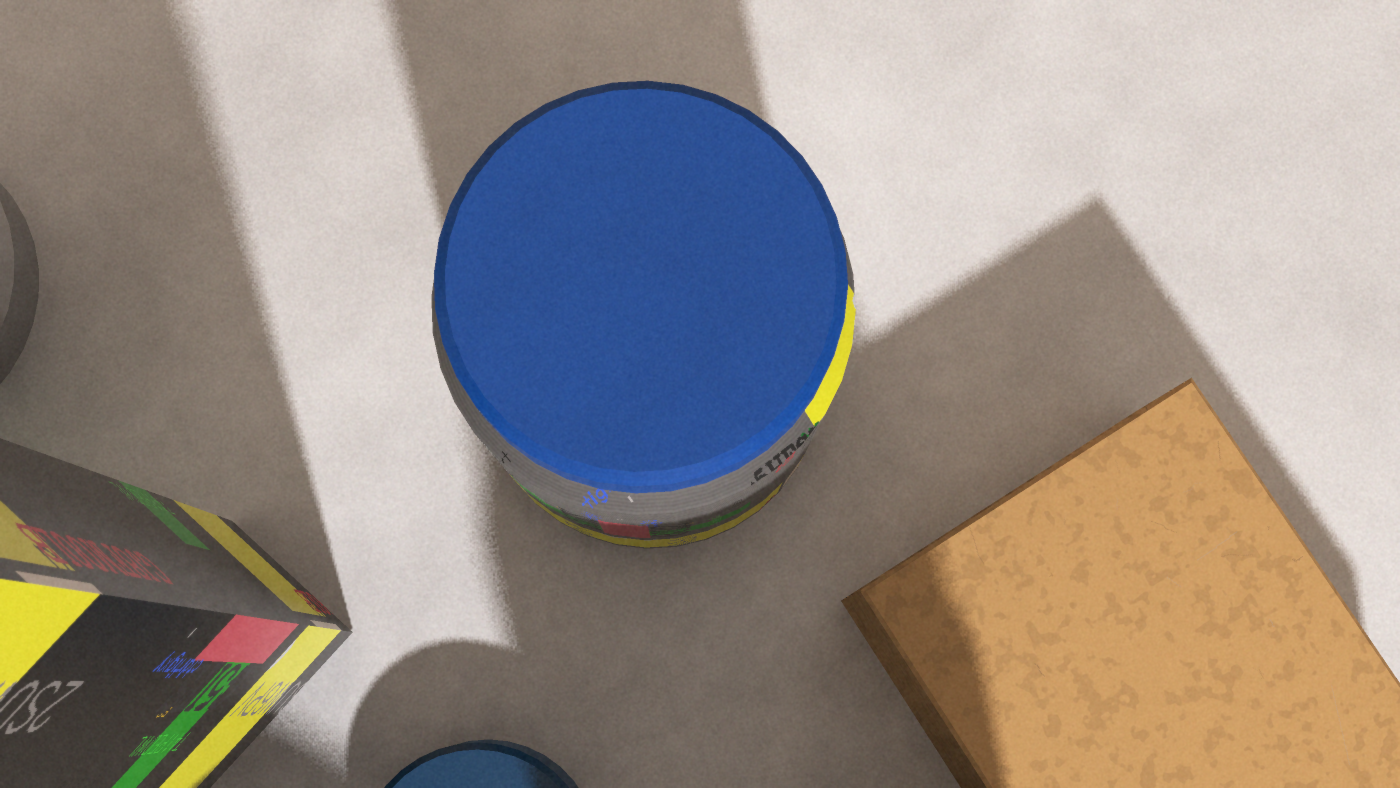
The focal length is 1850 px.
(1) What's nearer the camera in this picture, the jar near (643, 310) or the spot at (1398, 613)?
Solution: jar near (643, 310)
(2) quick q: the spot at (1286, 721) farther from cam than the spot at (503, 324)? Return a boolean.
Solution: True
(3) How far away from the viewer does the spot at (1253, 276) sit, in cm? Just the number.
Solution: 39.6
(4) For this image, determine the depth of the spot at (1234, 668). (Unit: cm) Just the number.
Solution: 33.9
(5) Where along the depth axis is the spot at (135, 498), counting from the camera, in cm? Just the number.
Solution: 30.5
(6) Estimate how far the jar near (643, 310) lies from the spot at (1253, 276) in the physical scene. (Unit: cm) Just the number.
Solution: 16.7
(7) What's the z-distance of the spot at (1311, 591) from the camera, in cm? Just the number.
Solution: 34.1
